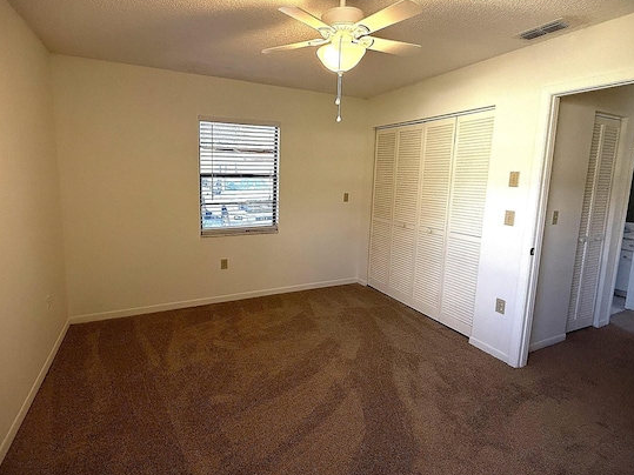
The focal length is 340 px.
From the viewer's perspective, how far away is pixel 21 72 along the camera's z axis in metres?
2.10

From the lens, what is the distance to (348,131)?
424cm

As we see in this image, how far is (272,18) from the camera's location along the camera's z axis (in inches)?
80.6

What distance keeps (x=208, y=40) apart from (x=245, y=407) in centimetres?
251

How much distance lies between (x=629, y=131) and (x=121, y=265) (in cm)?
487

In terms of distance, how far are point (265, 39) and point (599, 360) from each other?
11.9 ft

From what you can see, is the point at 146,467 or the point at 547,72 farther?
the point at 547,72

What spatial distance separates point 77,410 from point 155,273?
1546 mm

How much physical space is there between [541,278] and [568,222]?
53cm

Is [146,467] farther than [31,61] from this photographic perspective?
No

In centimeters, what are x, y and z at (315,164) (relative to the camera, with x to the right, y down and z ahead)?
(-2, -88, 409)

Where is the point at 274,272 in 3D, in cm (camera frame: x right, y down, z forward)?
(-51, 41, 407)

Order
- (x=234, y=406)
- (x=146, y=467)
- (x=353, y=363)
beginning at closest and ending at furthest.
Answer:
(x=146, y=467) → (x=234, y=406) → (x=353, y=363)

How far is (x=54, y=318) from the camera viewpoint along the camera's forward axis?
2.69m

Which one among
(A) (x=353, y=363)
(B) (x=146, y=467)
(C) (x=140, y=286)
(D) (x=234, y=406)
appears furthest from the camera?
(C) (x=140, y=286)

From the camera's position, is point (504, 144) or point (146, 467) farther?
point (504, 144)

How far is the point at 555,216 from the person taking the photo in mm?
2864

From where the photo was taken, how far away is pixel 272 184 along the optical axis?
3.89 meters

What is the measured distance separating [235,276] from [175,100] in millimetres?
1918

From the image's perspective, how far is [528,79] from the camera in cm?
250

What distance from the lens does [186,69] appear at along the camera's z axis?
10.3ft

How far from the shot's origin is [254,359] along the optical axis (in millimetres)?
2706

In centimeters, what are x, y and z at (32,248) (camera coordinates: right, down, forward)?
(-188, 7, 223)
